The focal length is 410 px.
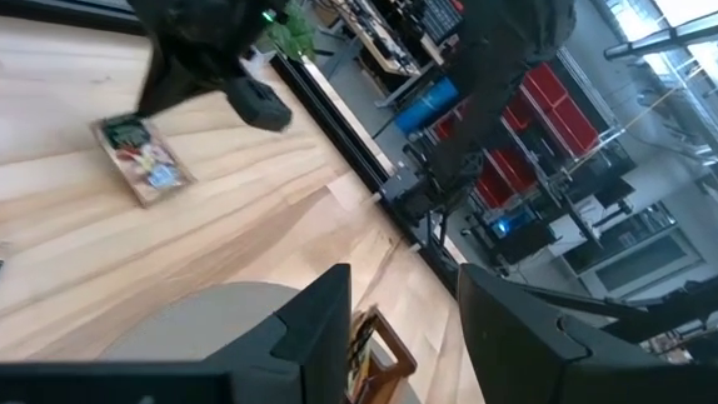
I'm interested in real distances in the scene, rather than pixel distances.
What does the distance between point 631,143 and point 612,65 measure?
0.825m

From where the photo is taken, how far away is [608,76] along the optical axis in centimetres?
411.2

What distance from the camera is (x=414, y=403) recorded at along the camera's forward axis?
43.6 cm

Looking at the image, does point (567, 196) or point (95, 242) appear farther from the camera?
point (567, 196)

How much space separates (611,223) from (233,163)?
167.42 inches

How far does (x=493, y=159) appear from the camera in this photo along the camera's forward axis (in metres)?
4.189

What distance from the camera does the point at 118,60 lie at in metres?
0.406

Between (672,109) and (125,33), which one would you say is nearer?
(125,33)

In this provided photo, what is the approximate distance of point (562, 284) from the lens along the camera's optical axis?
4637 mm

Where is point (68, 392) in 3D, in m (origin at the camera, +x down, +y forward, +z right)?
(0.017, 0.035, -0.025)

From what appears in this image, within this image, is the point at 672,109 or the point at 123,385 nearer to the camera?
the point at 123,385

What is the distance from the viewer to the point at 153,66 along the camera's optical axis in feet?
1.080

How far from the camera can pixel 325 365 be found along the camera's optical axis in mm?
73

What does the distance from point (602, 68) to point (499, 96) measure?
175.85 inches

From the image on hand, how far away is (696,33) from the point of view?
313.6cm

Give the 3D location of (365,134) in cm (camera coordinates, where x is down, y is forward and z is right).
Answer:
(-13.8, 83.4, 1.5)

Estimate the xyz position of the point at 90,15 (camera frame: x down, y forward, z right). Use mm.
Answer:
(-179, 397, -257)

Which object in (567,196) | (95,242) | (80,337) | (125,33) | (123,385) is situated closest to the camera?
(123,385)

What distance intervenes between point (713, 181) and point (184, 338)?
5.333m

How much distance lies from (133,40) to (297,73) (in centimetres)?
29.3

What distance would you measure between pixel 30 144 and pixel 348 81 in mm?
3824

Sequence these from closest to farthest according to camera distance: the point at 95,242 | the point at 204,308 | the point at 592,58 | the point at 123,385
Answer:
1. the point at 123,385
2. the point at 95,242
3. the point at 204,308
4. the point at 592,58

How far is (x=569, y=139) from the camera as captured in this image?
160.72 inches
